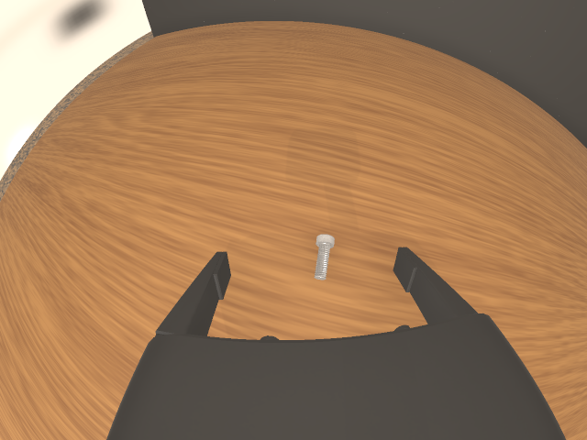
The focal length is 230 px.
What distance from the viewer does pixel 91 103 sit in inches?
9.31

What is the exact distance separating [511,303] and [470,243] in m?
0.05

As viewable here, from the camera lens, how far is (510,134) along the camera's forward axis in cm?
17.8

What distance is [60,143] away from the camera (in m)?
0.19

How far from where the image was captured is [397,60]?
9.45 inches

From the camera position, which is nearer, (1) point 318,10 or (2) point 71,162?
(2) point 71,162

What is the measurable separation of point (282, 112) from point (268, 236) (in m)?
0.11

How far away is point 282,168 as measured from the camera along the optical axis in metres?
0.15

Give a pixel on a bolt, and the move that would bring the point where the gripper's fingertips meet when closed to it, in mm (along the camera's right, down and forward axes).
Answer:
[323,255], offset (4, -3, 3)

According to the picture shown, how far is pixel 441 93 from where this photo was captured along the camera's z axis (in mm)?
204

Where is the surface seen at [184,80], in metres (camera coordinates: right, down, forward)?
(-0.131, -0.169, 0.220)

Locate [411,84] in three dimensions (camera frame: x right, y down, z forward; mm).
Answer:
(134, -154, 207)

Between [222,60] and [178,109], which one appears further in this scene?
[222,60]

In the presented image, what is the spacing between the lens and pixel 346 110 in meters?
0.18

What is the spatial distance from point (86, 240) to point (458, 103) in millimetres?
388

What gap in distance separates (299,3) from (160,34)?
0.38 meters

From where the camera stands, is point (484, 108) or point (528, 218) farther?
point (484, 108)

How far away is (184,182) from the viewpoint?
0.14 metres
